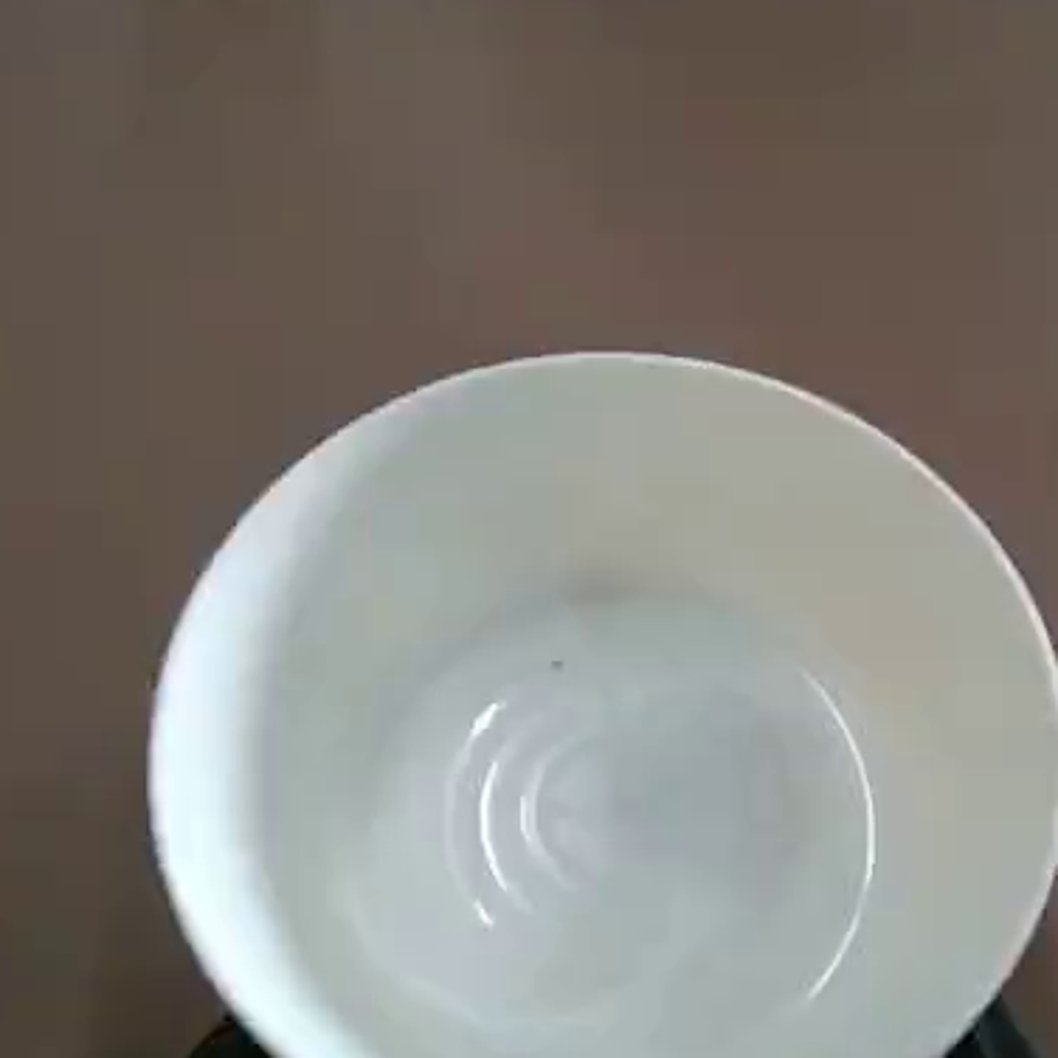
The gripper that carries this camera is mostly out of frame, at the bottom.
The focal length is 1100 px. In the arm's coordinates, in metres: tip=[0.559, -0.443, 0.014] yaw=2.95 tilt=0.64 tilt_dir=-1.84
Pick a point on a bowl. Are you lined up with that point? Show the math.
Bowl: pixel (614, 763)
Where the gripper would land if lowered straight down: (634, 1022)
Error right in the picture: about -0.004 m
Error up in the picture: about 0.043 m
Picture right, in the arm's axes = (cos(yaw), sin(yaw)) = (cos(2.95), sin(2.95)) = (-0.982, 0.190)
Picture up, in the arm's axes = (-sin(yaw), cos(yaw)) = (-0.190, -0.982)
Move = error right * picture right + error up * picture up = -0.004 * (-0.982, 0.190) + 0.043 * (-0.190, -0.982) = (-0.004, -0.043) m
Goal = tip + move = (0.559, -0.443) + (-0.004, -0.043) = (0.555, -0.486) m
Distance to move = sqrt((-0.004)^2 + (-0.043)^2) = 0.043 m
Lined up (within 0.02 m)? 0.043 >= 0.02, so no
